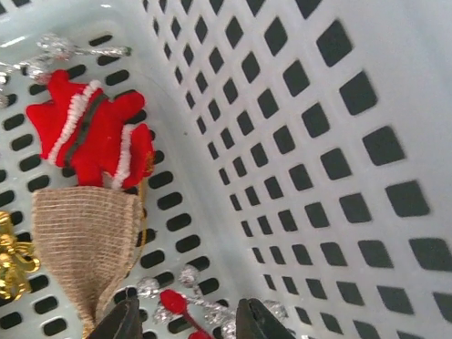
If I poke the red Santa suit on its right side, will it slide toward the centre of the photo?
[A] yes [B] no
B
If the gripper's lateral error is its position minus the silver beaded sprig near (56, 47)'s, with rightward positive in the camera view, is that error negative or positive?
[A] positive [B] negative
A
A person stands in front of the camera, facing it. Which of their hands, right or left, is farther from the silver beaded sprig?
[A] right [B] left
B
